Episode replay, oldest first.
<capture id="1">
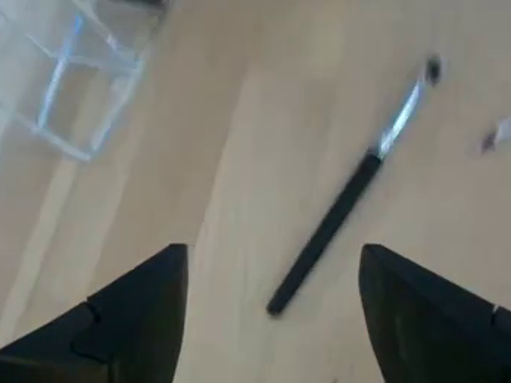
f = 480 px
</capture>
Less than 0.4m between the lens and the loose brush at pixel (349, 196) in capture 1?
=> Yep
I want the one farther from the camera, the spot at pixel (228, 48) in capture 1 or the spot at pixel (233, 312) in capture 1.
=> spot at pixel (228, 48) in capture 1
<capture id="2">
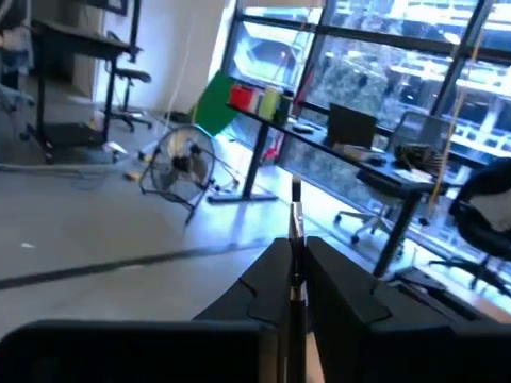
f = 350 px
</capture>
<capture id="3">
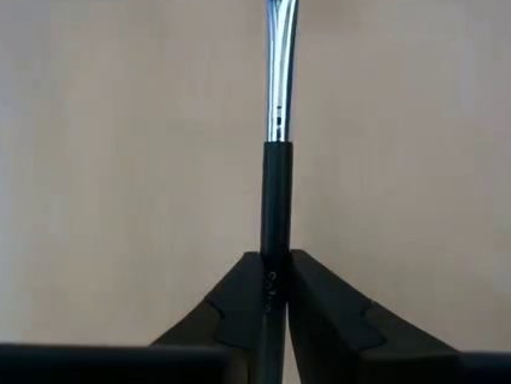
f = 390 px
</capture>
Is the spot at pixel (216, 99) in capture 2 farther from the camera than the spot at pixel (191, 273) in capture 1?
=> Yep
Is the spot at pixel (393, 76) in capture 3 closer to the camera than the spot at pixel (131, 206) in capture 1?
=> Yep
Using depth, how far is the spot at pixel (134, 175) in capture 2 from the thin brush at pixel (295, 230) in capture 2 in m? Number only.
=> 2.913
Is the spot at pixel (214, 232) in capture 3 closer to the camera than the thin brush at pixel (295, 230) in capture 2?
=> Nope
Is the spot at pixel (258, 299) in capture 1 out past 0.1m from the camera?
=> Yep
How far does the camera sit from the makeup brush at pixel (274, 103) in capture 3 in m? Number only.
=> 0.094
